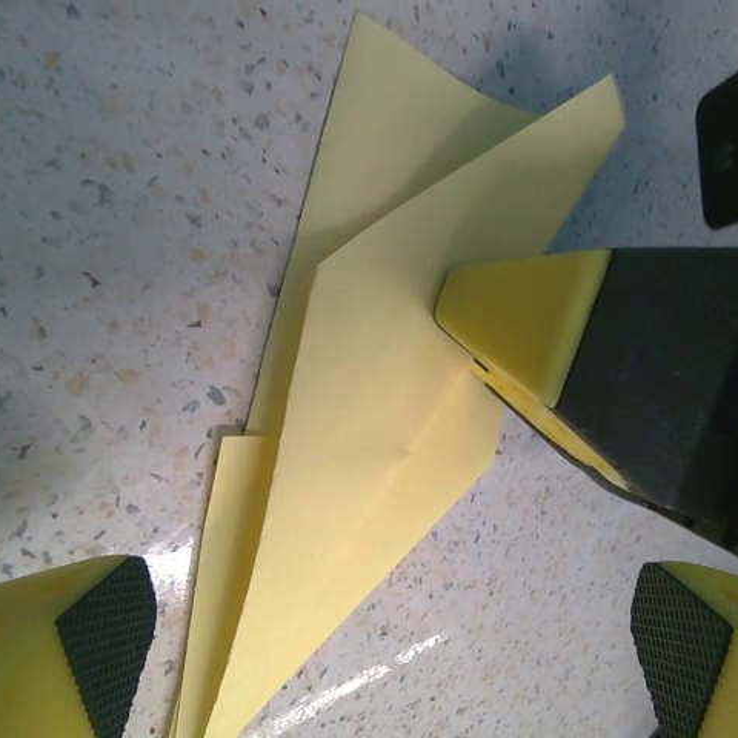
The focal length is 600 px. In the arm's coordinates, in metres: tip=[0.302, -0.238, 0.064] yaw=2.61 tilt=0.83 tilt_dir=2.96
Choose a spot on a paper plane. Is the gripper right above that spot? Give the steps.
Paper plane: pixel (354, 475)
Going straight down, the gripper lands at: (217, 487)
Error right in the image ~ 0.038 m
Error up in the image ~ -0.008 m
Image right, in the arm's axes = (cos(yaw), sin(yaw)) = (cos(2.61), sin(2.61)) = (-0.862, 0.507)
Image up, in the arm's axes = (-sin(yaw), cos(yaw)) = (-0.507, -0.862)
Move = error right * image right + error up * image up = 0.038 * (-0.862, 0.507) + (-0.008) * (-0.507, -0.862) = (-0.029, 0.026) m
Goal = tip + move = (0.302, -0.238) + (-0.029, 0.026) = (0.273, -0.212) m
Length of the move = sqrt((-0.029)**2 + 0.026**2) = 0.039 m
Lined up (within 0.02 m)? 0.039 >= 0.02, so no
